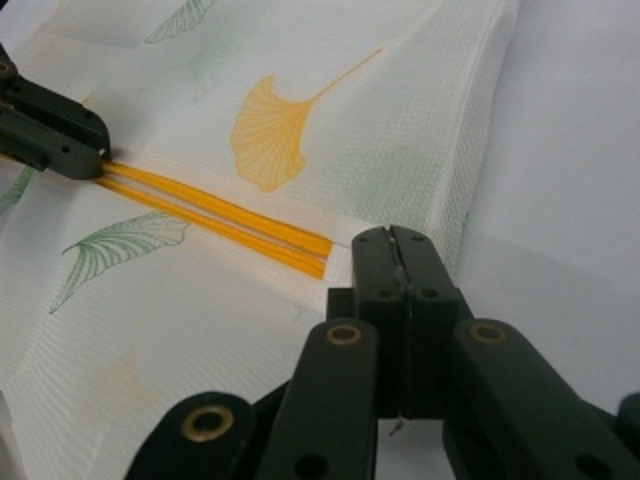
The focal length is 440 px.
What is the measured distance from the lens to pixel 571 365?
84 millimetres

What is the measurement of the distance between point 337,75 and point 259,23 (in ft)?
0.185

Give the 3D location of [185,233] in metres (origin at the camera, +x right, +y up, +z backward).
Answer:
(-0.045, 0.002, -0.150)

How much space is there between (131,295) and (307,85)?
9.4 cm

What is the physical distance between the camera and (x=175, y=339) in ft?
0.418

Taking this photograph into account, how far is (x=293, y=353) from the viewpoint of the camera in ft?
0.334

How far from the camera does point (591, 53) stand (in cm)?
10.5

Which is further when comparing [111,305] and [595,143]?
[111,305]

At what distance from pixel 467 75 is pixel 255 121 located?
73 mm

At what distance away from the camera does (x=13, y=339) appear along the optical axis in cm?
18.2

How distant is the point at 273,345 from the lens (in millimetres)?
105

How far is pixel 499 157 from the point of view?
0.108 meters

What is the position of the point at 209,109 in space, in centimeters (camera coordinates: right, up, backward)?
(-4.4, 5.3, -17.9)

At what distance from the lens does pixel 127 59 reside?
0.762 ft

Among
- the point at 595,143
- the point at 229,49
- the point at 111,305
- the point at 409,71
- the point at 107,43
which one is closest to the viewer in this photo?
the point at 595,143

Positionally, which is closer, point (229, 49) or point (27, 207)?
point (229, 49)

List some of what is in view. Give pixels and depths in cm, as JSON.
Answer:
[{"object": "orange strip", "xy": [229, 231], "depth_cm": 13.4}]

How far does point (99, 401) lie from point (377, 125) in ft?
0.377
